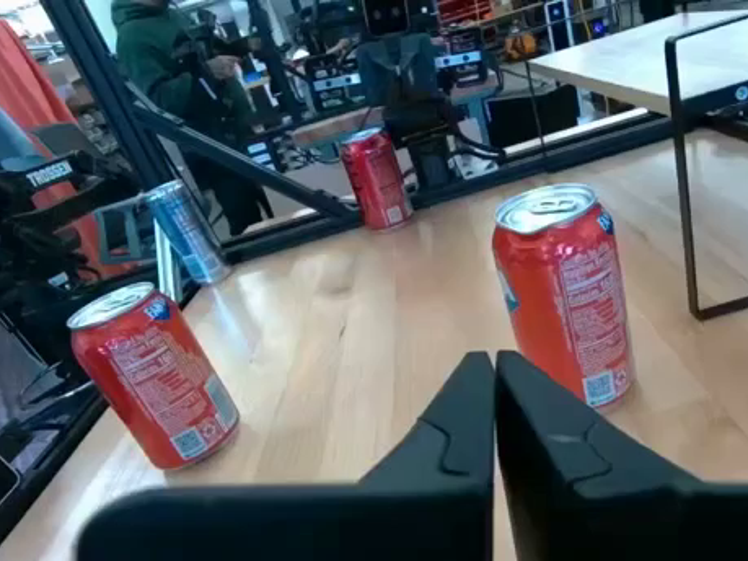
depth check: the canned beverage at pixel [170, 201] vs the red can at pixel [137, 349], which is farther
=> canned beverage
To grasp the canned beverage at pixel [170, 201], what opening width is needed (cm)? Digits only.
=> 5.2
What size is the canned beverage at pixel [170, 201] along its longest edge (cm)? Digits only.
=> 13.6
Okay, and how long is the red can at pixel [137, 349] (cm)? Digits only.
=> 12.3
